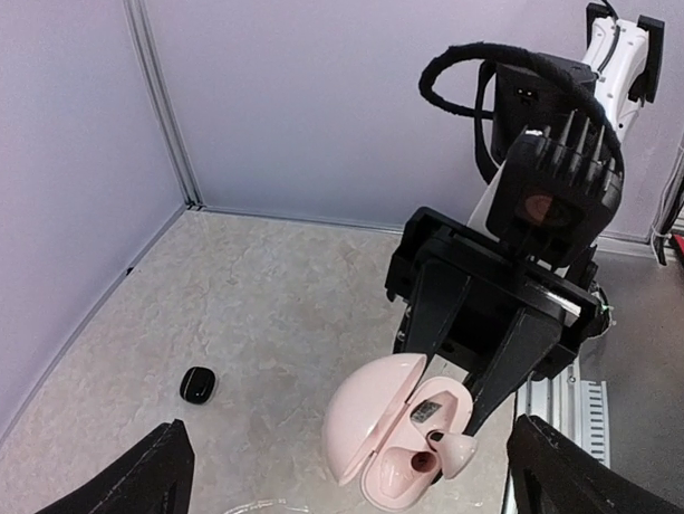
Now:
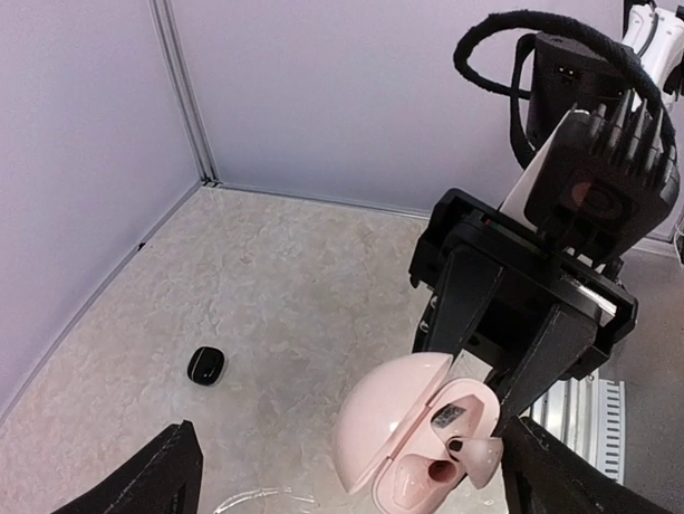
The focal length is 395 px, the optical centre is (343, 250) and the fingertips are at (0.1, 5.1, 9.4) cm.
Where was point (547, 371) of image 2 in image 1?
[516, 369]
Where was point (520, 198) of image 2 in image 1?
[483, 212]
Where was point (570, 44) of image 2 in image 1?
[523, 70]
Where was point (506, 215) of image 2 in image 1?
[471, 228]
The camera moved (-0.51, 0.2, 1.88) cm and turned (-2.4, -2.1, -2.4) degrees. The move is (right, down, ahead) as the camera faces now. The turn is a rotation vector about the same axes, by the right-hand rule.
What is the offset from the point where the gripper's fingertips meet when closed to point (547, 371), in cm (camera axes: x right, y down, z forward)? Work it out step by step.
Match in image 1: (516, 369)
Lens distortion: too large to triangulate
Depth ≈ 11.9 cm
Right of the camera ≈ 7.0 cm
Down from the camera ≈ 4.1 cm
Offset = (right, down, depth) − fingertips = (7.0, 4.1, 11.9) − (0.1, 5.1, 9.4) = (6.9, -1.0, 2.5) cm
Between the fingers? no
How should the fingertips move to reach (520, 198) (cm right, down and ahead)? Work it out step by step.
Match in image 1: (483, 212)
Lens distortion: too large to triangulate
Depth ≈ 14.8 cm
Right of the camera ≈ 7.2 cm
Down from the camera ≈ -2.1 cm
Offset = (right, down, depth) − fingertips = (7.2, -2.1, 14.8) − (0.1, 5.1, 9.4) = (7.1, -7.2, 5.4) cm
Between the fingers? no
